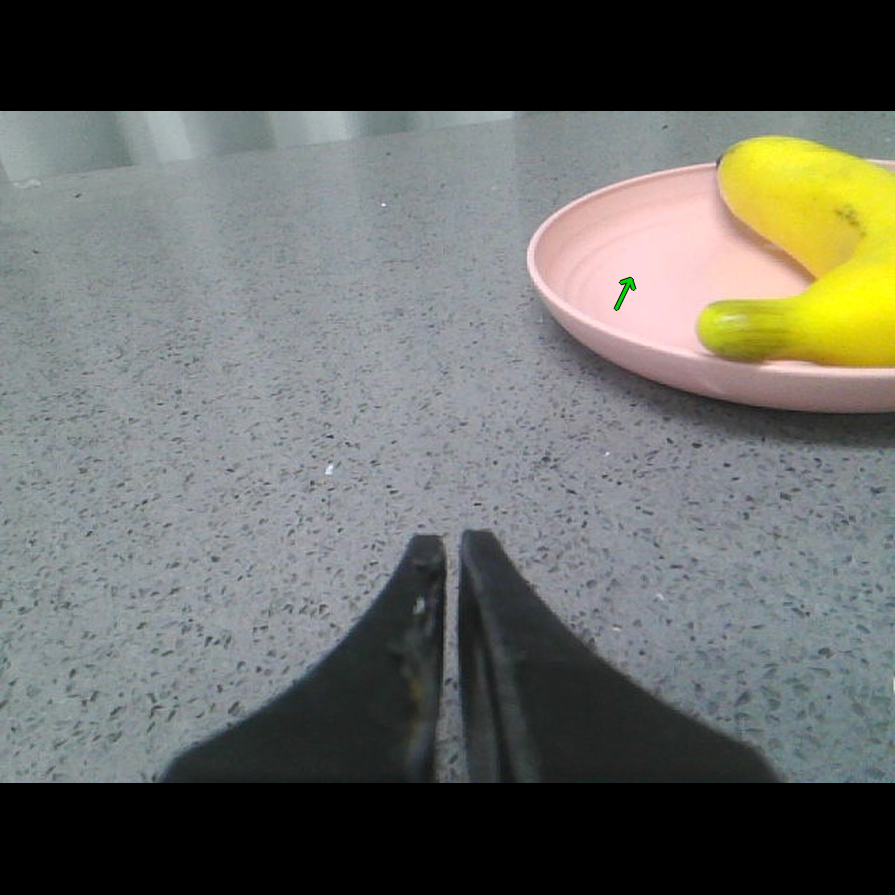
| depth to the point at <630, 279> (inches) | 12.0 |
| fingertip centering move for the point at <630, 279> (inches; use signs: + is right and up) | (+3.3, +0.9) |
